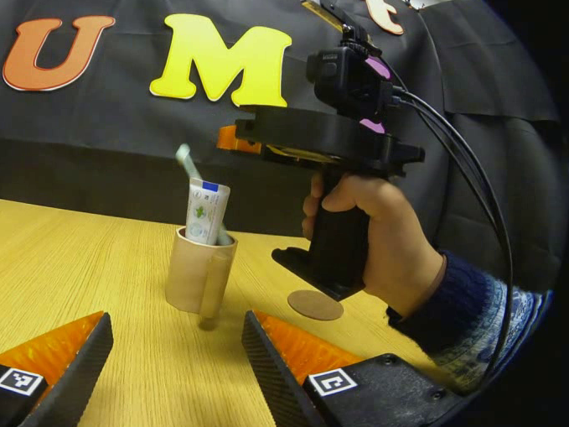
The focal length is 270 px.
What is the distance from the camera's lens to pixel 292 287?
42.3 cm

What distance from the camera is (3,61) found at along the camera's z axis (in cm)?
27.1

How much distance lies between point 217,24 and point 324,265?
71.2 cm

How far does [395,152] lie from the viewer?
157 millimetres

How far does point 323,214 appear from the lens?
19.0 cm

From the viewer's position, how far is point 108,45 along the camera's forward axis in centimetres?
42.6

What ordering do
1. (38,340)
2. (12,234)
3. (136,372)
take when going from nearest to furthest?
(38,340)
(136,372)
(12,234)

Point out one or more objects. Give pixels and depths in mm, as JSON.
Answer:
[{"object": "cup", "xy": [200, 274], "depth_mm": 262}, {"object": "desk", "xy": [2, 278], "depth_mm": 160}]

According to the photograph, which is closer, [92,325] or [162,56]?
[92,325]

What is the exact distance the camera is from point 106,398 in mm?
113

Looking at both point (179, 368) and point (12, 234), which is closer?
point (179, 368)

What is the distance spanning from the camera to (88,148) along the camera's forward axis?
44.8 centimetres

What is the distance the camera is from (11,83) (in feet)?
1.002

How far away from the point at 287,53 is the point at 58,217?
0.743 m

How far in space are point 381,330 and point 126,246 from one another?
43.6 cm

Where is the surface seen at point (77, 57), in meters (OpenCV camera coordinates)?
(-0.440, -0.442, 0.391)

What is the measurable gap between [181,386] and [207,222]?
179 mm

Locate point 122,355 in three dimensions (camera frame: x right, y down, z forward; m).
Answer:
(-0.120, 0.138, 0.164)
